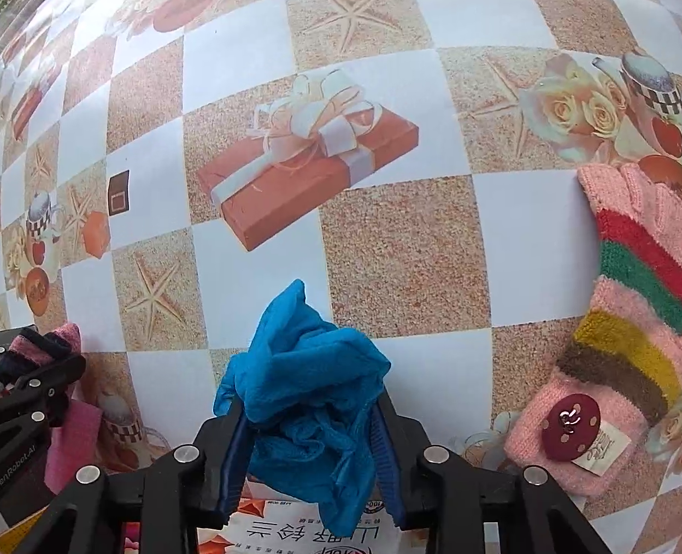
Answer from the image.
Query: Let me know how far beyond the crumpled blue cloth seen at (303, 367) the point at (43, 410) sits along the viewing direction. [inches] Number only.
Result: 0.8
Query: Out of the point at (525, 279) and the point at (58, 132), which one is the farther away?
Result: point at (58, 132)
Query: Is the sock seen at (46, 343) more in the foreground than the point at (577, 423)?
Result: no
